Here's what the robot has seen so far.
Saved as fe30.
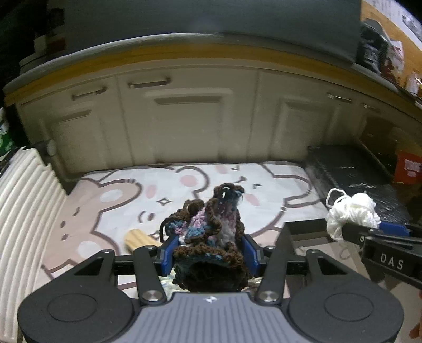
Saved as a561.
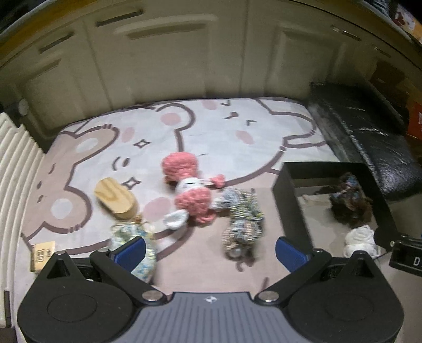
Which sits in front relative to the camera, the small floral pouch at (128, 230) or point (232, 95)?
small floral pouch at (128, 230)

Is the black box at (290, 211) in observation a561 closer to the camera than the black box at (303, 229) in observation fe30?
Yes.

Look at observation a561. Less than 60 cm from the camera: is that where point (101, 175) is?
Yes.

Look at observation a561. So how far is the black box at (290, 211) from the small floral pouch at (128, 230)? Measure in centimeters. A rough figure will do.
23

